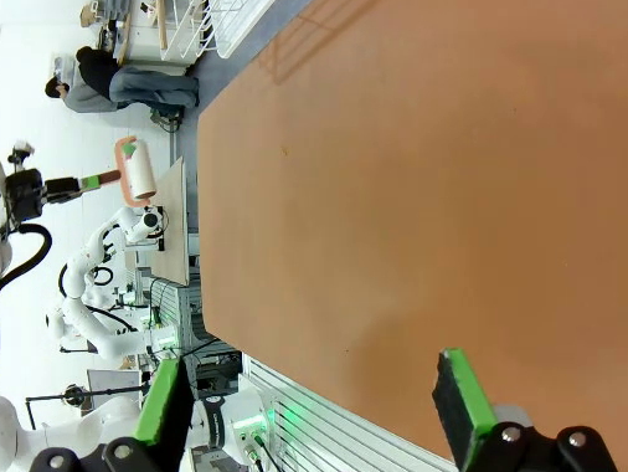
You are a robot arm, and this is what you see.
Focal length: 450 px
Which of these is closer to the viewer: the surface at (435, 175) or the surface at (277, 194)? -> the surface at (435, 175)
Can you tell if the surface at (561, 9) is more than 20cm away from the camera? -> yes
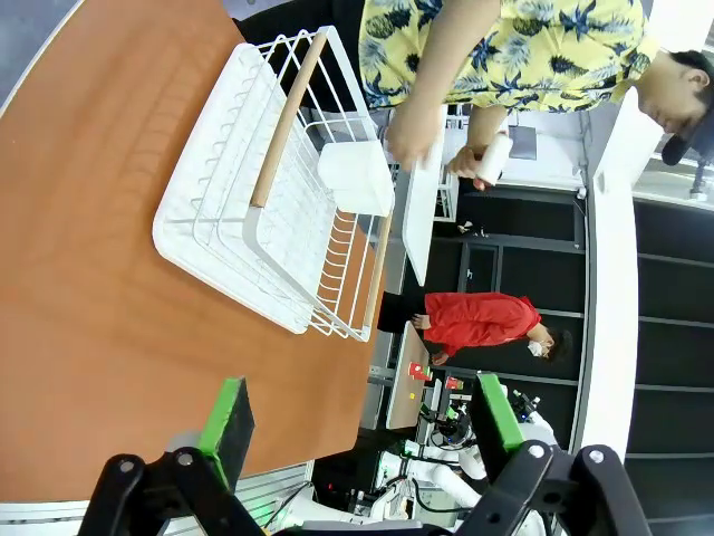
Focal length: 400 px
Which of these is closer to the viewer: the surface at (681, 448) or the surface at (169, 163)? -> the surface at (169, 163)
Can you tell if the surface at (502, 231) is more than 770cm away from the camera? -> no
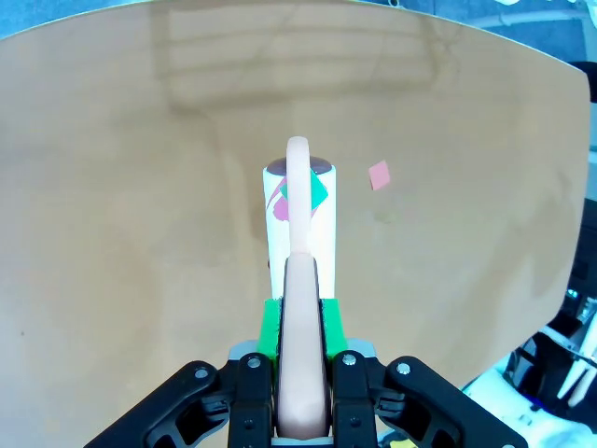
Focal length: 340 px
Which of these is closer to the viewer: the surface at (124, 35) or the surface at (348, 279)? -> the surface at (124, 35)
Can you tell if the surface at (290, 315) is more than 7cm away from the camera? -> yes
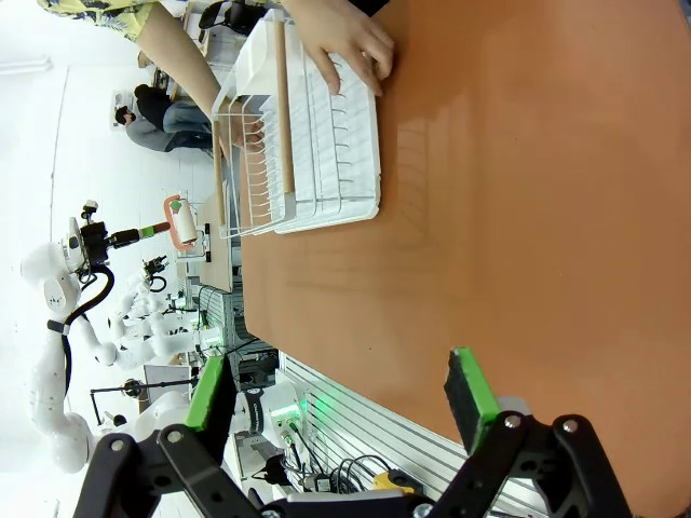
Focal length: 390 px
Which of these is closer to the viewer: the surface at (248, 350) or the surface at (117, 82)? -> the surface at (248, 350)
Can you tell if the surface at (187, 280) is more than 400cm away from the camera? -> no
